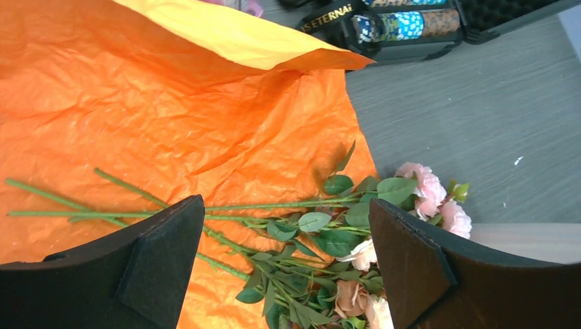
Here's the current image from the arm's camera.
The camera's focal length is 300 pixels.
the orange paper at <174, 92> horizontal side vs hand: Left.
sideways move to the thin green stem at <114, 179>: 0.193 meters to the left.
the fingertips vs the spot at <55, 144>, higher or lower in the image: Lower.
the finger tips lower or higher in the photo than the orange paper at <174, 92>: Lower.
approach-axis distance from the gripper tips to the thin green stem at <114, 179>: 0.117 meters.
